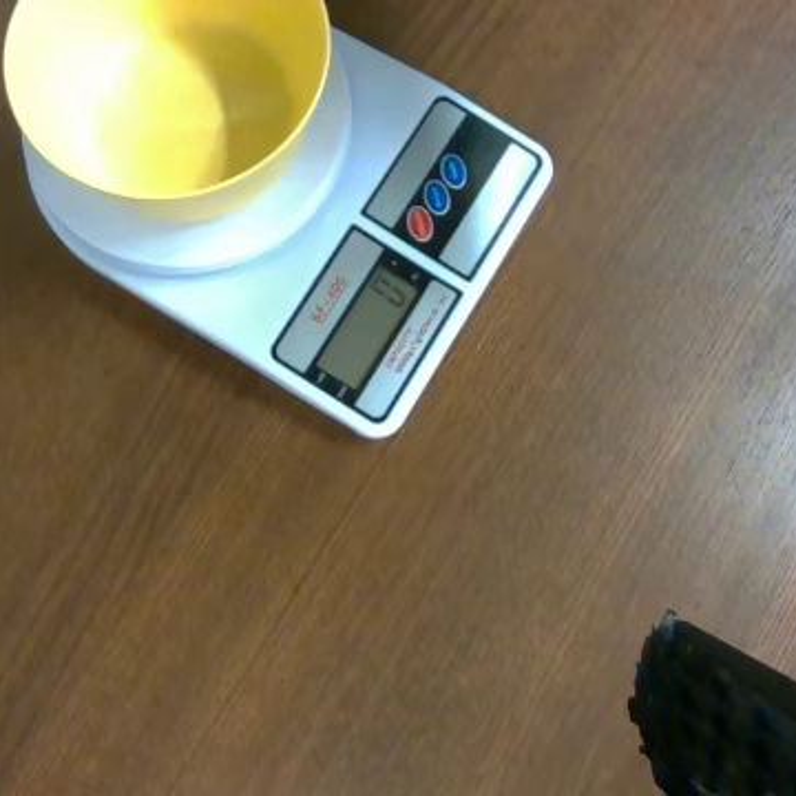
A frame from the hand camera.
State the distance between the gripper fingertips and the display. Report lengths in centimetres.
22.4
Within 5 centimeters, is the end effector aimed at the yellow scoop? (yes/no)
No.
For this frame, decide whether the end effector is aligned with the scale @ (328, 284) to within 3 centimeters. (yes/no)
Yes.
